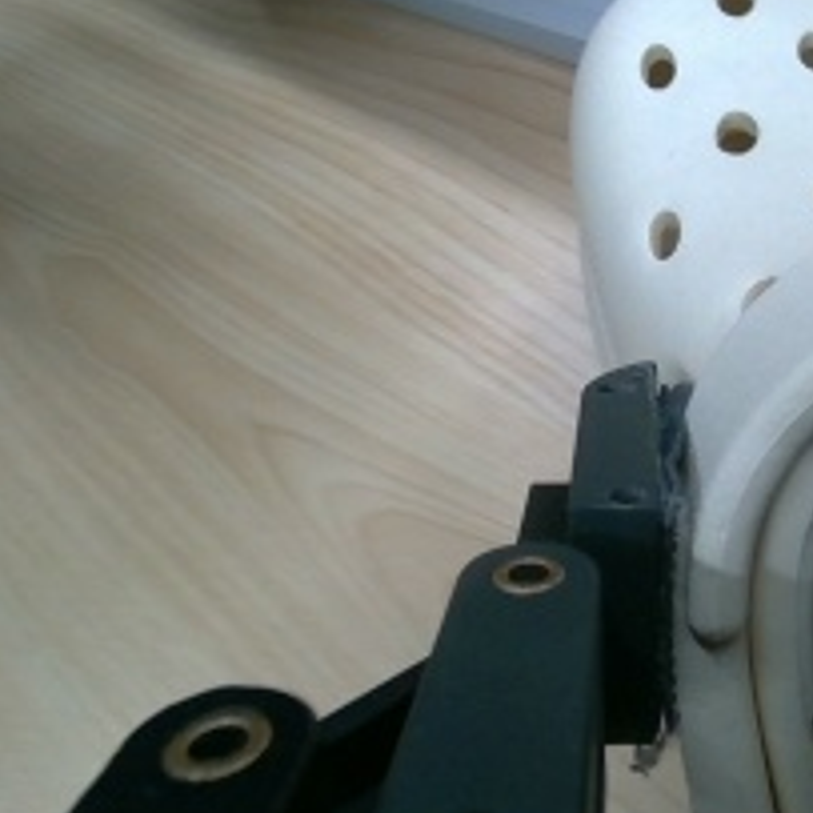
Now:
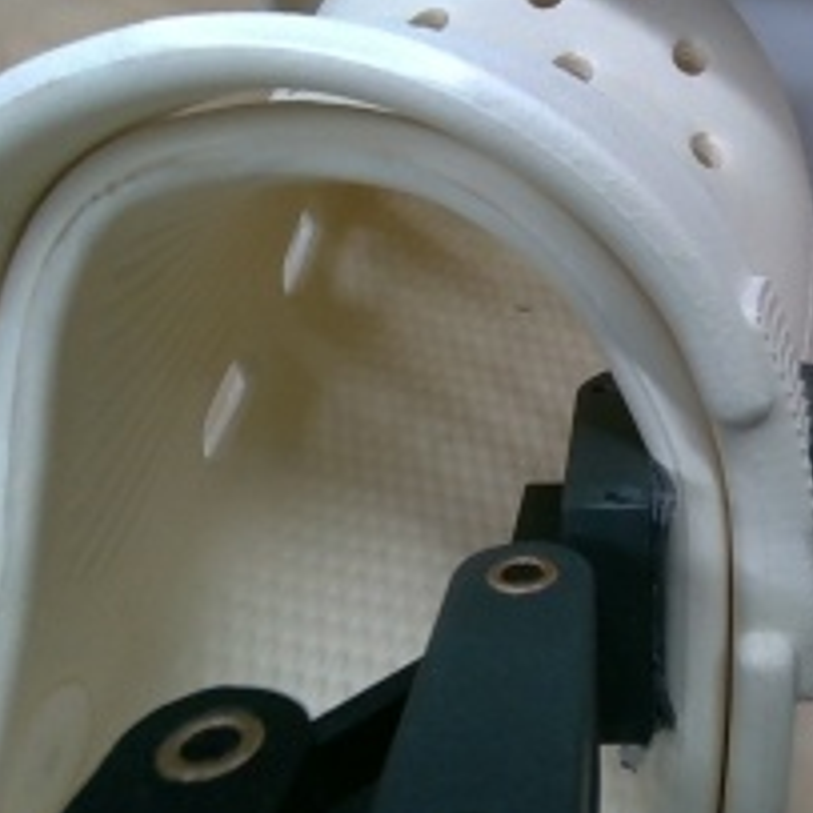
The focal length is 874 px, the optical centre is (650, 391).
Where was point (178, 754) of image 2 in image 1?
on the gripper
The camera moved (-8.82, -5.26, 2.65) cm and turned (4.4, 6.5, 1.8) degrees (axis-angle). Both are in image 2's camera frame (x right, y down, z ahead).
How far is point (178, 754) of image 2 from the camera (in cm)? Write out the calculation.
Match in image 1: it moves with the camera, so can't triangulate
Depth by eye ≈ 5.6 cm
